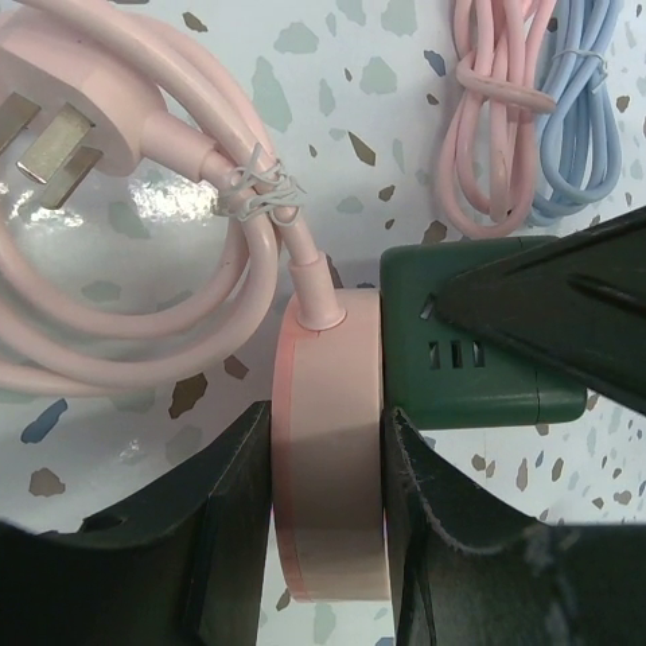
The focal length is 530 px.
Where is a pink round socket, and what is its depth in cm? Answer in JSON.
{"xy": [329, 404], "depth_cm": 13.4}
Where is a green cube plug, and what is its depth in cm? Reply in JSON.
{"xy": [456, 337], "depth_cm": 14.9}
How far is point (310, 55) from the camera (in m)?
0.210
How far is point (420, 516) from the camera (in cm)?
7.6
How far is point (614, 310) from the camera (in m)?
0.129
